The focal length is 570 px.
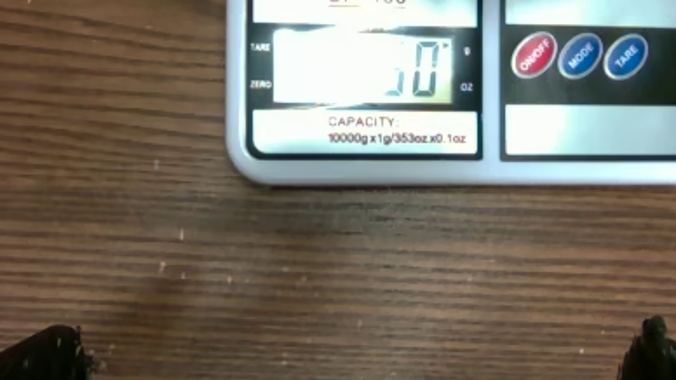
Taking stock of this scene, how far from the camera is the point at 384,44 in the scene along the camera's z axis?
161 millimetres

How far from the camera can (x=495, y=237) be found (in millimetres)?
177

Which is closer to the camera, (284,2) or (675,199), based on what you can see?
(284,2)

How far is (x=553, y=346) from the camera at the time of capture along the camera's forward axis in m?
0.175

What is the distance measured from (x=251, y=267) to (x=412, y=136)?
0.203 ft

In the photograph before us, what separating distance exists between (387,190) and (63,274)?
0.325ft

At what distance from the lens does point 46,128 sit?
0.174m

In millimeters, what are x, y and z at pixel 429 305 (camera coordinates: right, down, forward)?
(28, 35, 175)

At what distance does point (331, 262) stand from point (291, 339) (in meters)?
0.026

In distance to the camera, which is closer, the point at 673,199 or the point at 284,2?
the point at 284,2

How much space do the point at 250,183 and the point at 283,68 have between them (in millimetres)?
37

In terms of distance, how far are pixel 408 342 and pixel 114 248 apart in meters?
0.092

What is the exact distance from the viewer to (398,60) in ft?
0.530

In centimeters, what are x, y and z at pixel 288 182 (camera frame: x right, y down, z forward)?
(-1.4, -0.2, 16.3)

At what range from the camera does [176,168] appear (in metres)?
0.174

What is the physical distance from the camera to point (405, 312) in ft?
0.571

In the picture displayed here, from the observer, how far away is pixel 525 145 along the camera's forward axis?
0.538ft

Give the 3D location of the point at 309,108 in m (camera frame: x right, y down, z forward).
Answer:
(-0.008, -0.023, 0.161)

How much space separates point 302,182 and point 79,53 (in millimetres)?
81

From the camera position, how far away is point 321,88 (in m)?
0.161
